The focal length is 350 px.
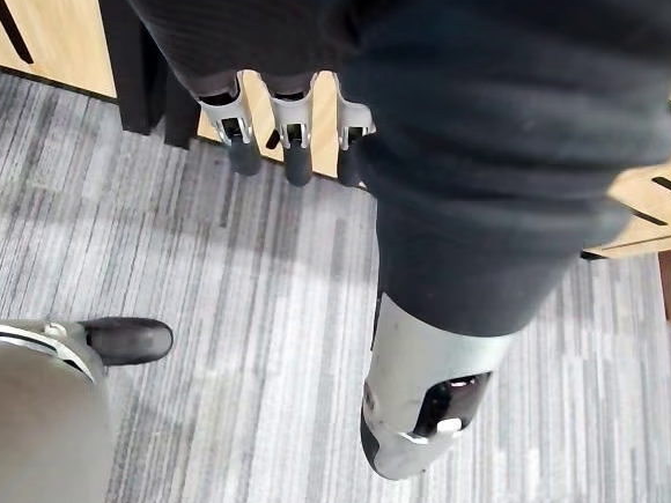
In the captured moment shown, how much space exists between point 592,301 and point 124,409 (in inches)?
47.46

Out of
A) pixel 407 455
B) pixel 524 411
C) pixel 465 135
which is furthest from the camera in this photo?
pixel 524 411

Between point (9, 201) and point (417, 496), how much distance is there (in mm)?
899

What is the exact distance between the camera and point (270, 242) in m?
0.671

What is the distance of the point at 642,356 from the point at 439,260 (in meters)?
1.412

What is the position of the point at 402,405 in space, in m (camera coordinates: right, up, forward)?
(0.020, -0.046, 0.102)

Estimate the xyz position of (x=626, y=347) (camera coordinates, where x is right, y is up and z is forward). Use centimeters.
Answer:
(88.6, -29.3, 105.8)

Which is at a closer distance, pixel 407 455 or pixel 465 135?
pixel 465 135

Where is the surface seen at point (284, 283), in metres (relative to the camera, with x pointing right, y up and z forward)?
(-0.099, -0.063, 0.667)

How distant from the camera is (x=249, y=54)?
7.9cm

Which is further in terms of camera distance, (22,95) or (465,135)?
(22,95)

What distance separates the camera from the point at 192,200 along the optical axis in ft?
2.062

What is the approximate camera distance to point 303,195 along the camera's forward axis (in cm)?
72.0

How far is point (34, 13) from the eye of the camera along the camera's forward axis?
1.291ft

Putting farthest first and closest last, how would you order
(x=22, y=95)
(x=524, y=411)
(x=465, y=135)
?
1. (x=524, y=411)
2. (x=22, y=95)
3. (x=465, y=135)

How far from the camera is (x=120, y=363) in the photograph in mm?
514

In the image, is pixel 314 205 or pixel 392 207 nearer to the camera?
pixel 392 207

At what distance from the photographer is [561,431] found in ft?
2.922

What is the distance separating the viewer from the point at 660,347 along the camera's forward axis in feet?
3.704

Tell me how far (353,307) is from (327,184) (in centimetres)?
26.4

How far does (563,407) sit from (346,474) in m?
0.634

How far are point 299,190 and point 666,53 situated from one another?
27.10 inches

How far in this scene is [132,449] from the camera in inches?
20.81
